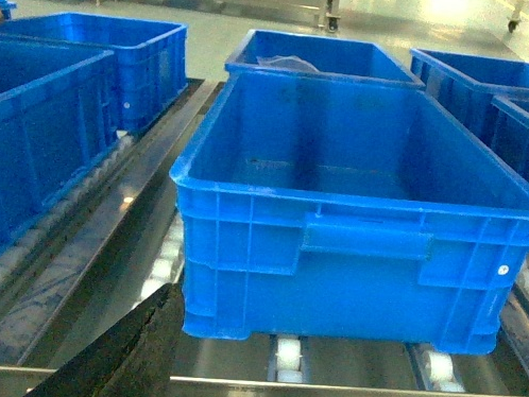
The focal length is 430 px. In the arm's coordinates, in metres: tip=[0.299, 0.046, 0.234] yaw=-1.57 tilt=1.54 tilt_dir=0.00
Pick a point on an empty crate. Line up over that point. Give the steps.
Empty crate: pixel (351, 211)
Where the gripper would land: below the image
Gap right in the image: about 0.039 m
Gap up in the image: about 0.196 m
Image right, in the arm's axes = (cos(yaw), sin(yaw)) = (cos(-1.57), sin(-1.57)) = (0.001, -1.000)
Image up, in the arm's axes = (-sin(yaw), cos(yaw)) = (1.000, 0.001)
Move = gap right * image right + gap up * image up = 0.039 * (0.001, -1.000) + 0.196 * (1.000, 0.001) = (0.196, -0.039) m
Goal = tip + move = (0.299, 0.046) + (0.196, -0.039) = (0.495, 0.007) m
Distance to move = sqrt(0.196^2 + (-0.039)^2) = 0.200 m
Lined up to begin with (within 0.02 m)? 0.200 >= 0.02, so no
